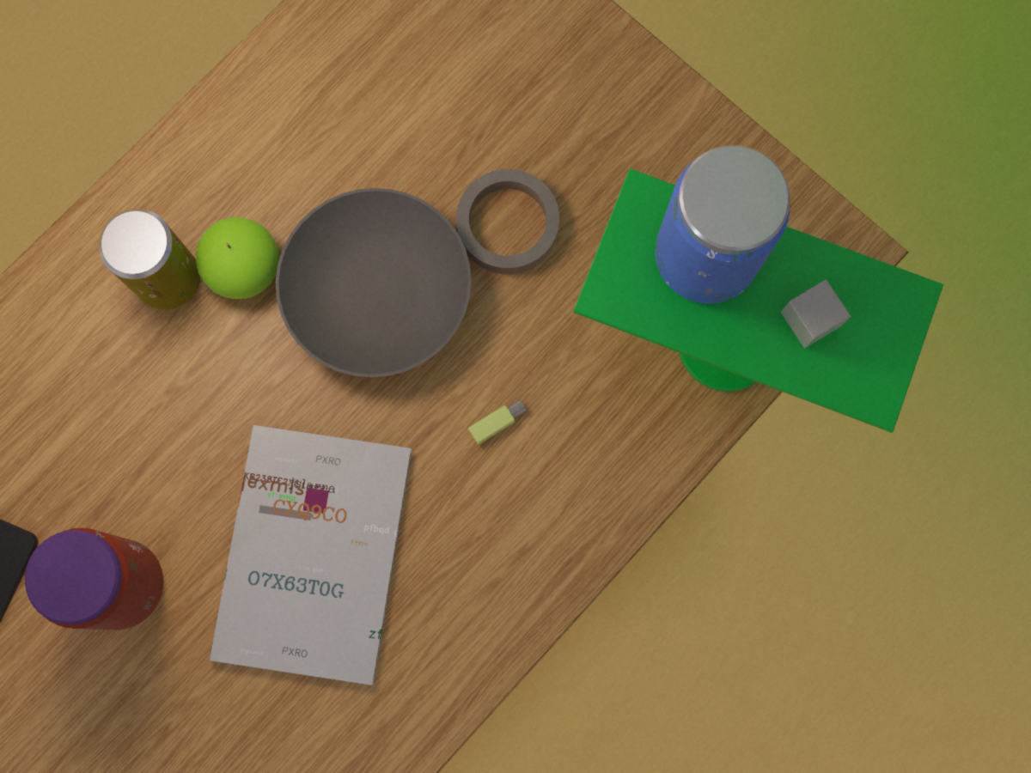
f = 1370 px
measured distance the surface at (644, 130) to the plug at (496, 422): 1 foot.
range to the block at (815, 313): 4 feet.
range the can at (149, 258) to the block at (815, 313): 2 feet.
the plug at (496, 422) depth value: 4 feet.
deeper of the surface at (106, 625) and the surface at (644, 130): The surface at (644, 130).
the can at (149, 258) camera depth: 4 feet.
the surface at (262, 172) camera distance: 4 feet.
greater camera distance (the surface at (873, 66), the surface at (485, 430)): The surface at (873, 66).
